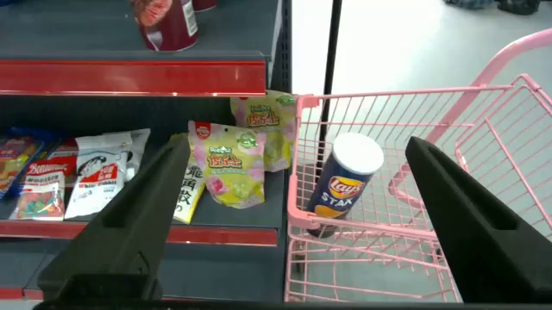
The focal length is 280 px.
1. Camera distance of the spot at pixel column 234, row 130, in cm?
I'd say 57.4 cm.
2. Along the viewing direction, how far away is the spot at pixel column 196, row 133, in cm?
The spot at pixel column 196, row 133 sits about 59.4 cm away.
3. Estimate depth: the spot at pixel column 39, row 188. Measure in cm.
It's 69.0 cm away.
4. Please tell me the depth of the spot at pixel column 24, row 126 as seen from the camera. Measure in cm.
84.5 cm or so.
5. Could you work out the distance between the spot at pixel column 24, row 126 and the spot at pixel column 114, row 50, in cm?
Roughly 73.9 cm in a straight line.
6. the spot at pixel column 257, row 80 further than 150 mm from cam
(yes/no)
yes
